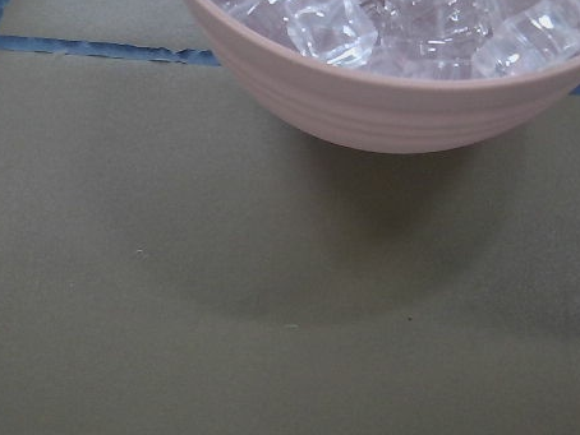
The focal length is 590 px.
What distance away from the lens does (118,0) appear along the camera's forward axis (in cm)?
32.8

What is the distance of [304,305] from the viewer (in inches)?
9.85

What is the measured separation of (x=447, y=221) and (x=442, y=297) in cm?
3.7

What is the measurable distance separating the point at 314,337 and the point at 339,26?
123 mm

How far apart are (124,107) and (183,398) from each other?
146mm

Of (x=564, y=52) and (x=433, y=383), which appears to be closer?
(x=564, y=52)

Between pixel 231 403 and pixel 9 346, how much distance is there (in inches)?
3.65

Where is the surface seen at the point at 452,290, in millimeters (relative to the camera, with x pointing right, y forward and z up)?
(69, 254, -31)

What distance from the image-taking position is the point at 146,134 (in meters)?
0.288

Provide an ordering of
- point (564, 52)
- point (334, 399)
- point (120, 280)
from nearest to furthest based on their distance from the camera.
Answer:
point (564, 52) → point (334, 399) → point (120, 280)

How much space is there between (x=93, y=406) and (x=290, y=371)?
77mm

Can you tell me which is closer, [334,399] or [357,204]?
[334,399]

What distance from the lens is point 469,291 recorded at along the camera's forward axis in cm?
25.4

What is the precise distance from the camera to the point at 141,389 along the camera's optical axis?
234mm

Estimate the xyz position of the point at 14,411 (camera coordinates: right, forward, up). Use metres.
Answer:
(-0.105, 0.229, -0.074)

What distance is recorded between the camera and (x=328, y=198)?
27.4cm

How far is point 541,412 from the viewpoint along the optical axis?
0.232m

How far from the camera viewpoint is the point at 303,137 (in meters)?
0.289

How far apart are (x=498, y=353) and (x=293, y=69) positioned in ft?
0.469

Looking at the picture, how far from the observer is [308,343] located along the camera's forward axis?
0.797 feet

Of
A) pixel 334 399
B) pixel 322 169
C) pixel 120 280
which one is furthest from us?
pixel 322 169

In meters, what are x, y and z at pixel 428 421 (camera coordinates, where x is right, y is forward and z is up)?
(0.053, 0.230, -0.078)

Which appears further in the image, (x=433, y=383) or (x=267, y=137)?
(x=267, y=137)
